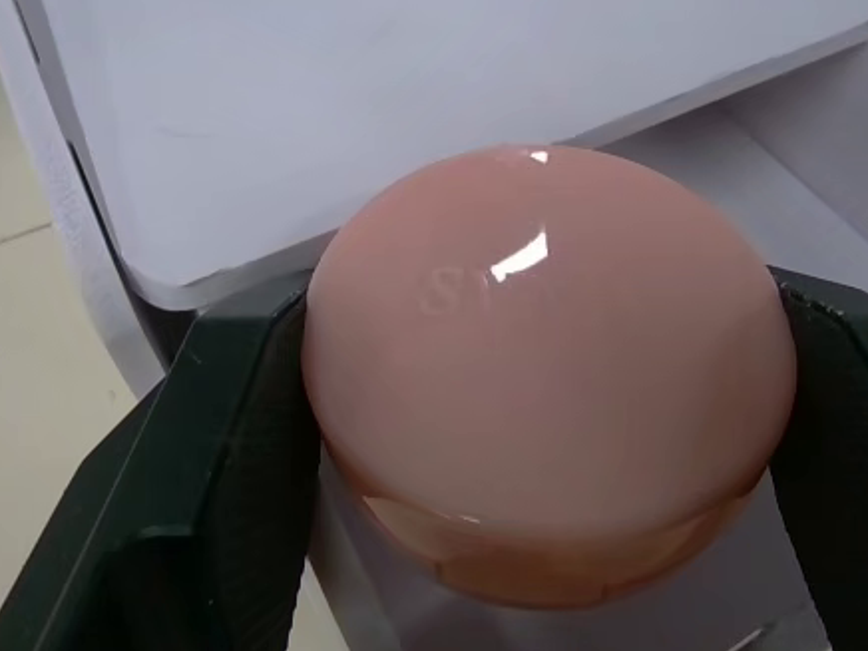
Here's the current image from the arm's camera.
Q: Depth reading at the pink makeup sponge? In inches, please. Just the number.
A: 3.3
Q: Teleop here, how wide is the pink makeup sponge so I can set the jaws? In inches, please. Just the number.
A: 2.1
